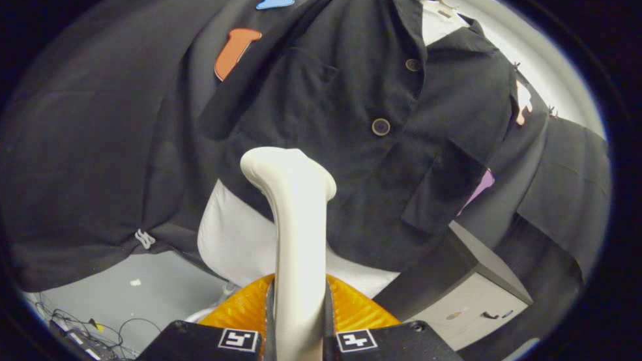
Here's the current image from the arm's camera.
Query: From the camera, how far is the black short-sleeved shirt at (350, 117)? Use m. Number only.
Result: 0.248
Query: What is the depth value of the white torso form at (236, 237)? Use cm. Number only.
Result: 26.5
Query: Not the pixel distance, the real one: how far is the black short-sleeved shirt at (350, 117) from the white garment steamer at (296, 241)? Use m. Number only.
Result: 0.189
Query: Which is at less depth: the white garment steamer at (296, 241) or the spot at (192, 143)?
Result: white garment steamer at (296, 241)
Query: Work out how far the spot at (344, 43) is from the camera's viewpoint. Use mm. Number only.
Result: 228
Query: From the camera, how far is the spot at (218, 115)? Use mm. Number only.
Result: 278
